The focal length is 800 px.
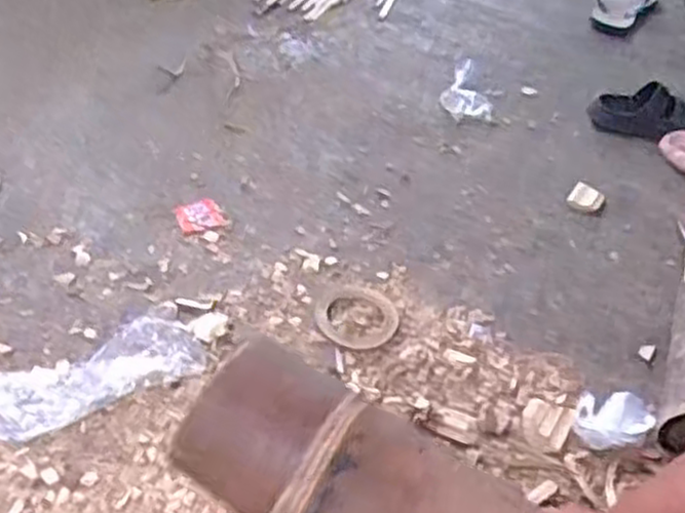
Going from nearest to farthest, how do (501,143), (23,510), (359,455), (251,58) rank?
(359,455)
(23,510)
(501,143)
(251,58)

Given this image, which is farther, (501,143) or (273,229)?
(501,143)

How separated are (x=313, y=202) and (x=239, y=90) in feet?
0.950

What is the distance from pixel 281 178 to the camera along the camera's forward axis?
111.0cm

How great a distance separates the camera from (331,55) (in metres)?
1.449

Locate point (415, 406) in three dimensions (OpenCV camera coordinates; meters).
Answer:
(0.075, 0.154, 0.822)

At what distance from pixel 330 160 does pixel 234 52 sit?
0.334m

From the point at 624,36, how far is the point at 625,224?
2.153 ft

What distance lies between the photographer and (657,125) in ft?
4.350

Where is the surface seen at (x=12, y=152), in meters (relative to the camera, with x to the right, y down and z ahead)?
(-0.456, -0.144, 1.124)

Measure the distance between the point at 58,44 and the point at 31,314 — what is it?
777 mm

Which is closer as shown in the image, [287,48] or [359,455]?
[359,455]

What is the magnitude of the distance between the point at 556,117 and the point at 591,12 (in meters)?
0.456

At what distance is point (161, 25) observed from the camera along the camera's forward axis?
1.478 meters

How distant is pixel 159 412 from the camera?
799 millimetres

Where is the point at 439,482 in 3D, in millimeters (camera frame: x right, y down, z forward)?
(38, 88, 313)

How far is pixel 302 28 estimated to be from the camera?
1509 mm

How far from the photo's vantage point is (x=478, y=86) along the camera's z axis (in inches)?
52.98

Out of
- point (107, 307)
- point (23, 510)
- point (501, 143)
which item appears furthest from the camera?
point (501, 143)

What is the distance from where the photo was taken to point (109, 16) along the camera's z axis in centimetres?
155.2

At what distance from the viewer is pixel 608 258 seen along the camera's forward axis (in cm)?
105.8

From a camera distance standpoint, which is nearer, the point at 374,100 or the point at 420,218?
the point at 420,218

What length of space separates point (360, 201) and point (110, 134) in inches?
15.19
